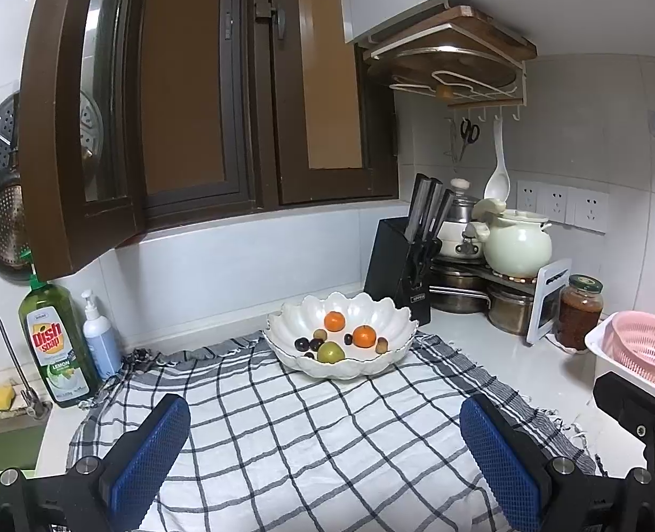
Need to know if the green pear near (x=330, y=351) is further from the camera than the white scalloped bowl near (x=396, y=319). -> No
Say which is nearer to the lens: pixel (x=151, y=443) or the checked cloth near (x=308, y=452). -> Pixel (x=151, y=443)
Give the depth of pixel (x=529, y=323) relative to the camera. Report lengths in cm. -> About 56.1 centimeters
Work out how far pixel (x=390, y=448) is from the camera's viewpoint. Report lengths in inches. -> About 14.7 inches
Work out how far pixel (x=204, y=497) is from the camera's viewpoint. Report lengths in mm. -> About 297 millimeters
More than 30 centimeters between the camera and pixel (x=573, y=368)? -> Yes
